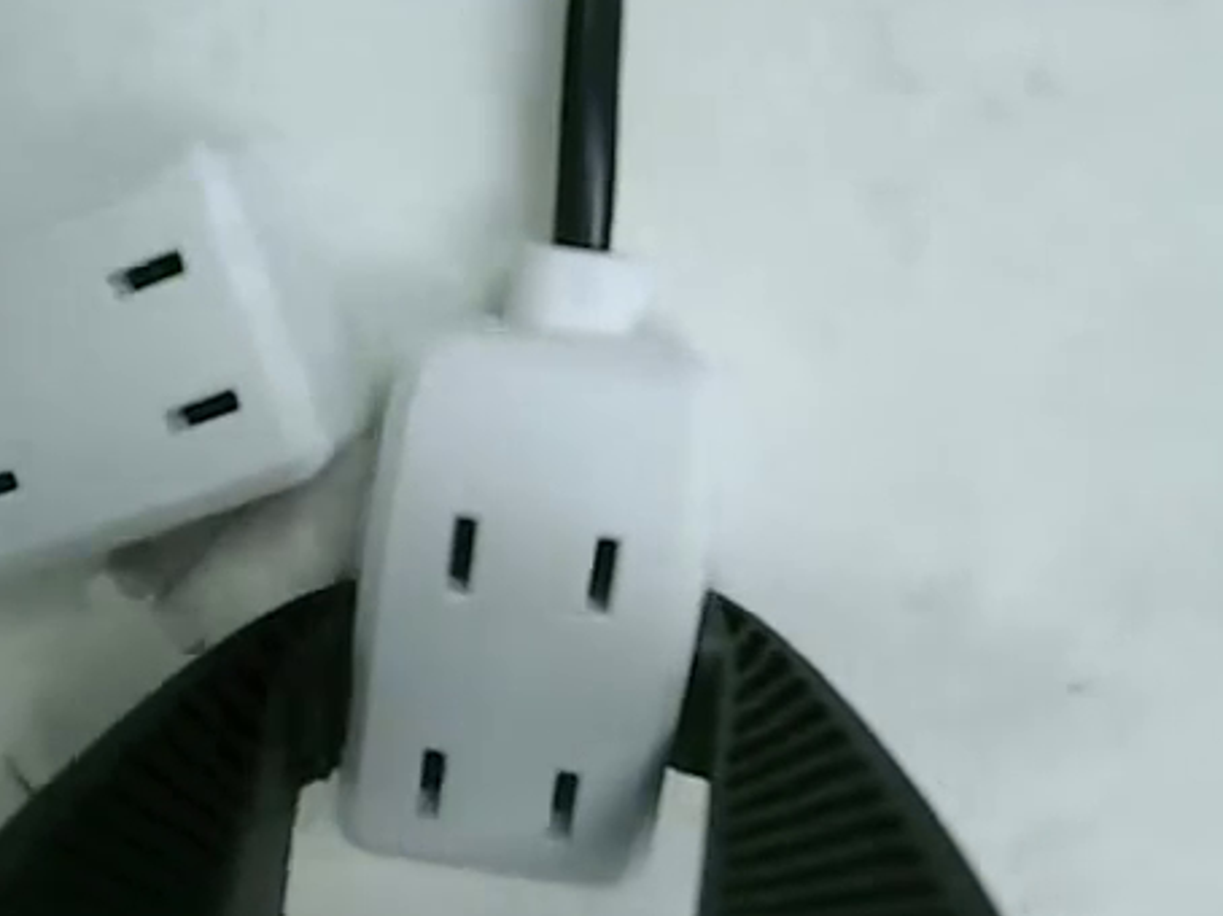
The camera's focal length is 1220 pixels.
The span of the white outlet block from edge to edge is 32 mm.
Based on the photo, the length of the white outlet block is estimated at 60 mm.
